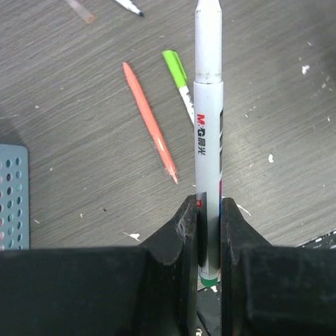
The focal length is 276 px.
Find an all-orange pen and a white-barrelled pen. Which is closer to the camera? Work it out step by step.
All-orange pen: pixel (150, 123), depth ≈ 30.6 cm
White-barrelled pen: pixel (208, 105), depth ≈ 9.8 cm
Compare the depths: 9.8 < 30.6
Closer: white-barrelled pen
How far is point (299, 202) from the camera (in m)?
0.330
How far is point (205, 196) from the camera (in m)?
0.114
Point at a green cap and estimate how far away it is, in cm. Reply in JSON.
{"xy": [178, 76], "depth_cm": 29.8}
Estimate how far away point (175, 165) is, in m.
0.323
